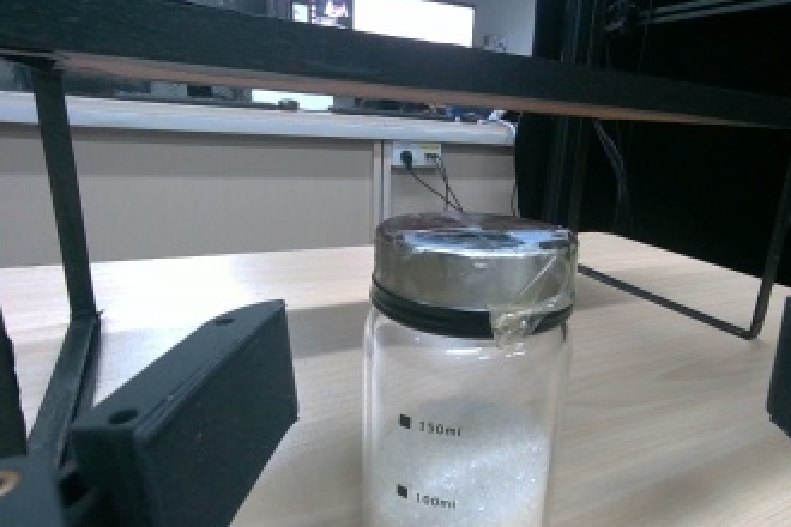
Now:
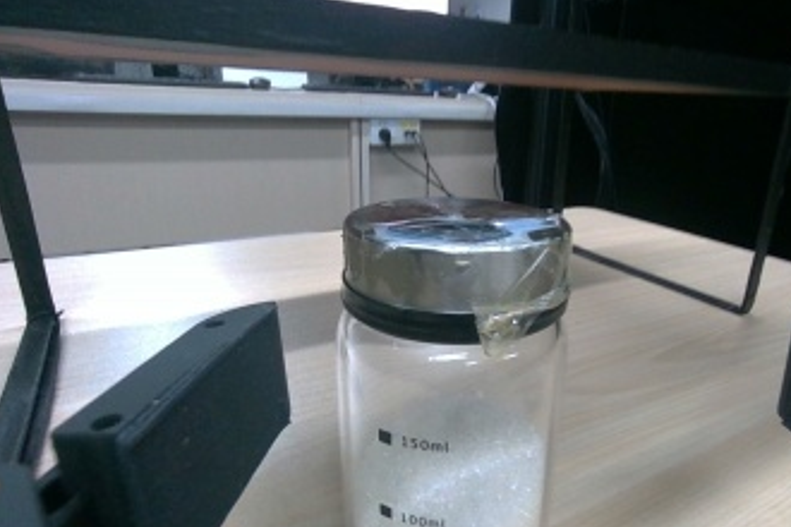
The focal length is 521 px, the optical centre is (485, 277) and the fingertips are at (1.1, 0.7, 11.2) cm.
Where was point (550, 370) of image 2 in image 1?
[555, 371]
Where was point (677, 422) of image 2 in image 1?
[679, 436]
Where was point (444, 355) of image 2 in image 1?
[460, 349]
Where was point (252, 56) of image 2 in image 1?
[297, 82]
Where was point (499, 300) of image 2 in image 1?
[511, 300]
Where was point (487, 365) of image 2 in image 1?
[498, 360]
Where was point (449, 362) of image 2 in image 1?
[464, 356]
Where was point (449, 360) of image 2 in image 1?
[464, 354]
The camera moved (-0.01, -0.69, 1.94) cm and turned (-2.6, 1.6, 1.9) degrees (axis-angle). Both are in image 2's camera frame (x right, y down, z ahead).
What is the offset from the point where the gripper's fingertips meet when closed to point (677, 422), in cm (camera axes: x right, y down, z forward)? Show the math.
In image 1: (679, 436)
Lens distortion: small
Without the rotation = (679, 436) rotated by (2.6, -1.6, -1.9) degrees = (665, 403)
Shift in y = 403 - 422 = -19 px
Pixels from centre = 403 - 277 = 126 px
Depth = (focal length · move down - pixels from centre · move ahead) / shift = (521 · (-0.69) - 126 · 1.94) / (-19) = (-359.49 - 244.44) / (-19) = -603.93 / (-19) = 31.8 cm
Right of the camera = (x - centre x) · depth / focal length = (677 - 485) · 31.8 / 521 = 11.7 cm
Down from the camera = (y - centre y) · depth / focal length = (422 - 277) · 31.8 / 521 = 8.9 cm
Offset = (right, down, depth) - fingertips = (11.7, 8.9, 31.8) - (1.1, 0.7, 11.2) = (10.6, 8.2, 20.6) cm
If I closed now, would that point be between the fingertips? no
